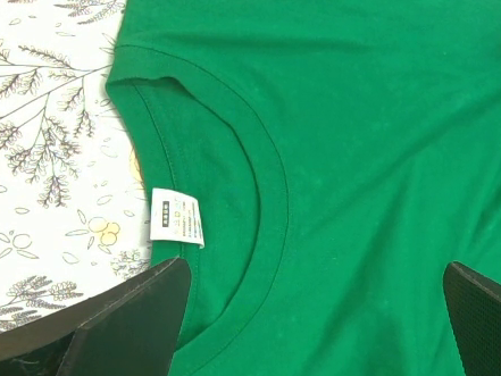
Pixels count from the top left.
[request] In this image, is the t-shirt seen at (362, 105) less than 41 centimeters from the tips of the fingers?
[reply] yes
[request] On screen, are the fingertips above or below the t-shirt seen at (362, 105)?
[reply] below
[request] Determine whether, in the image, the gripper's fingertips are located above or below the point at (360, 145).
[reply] below
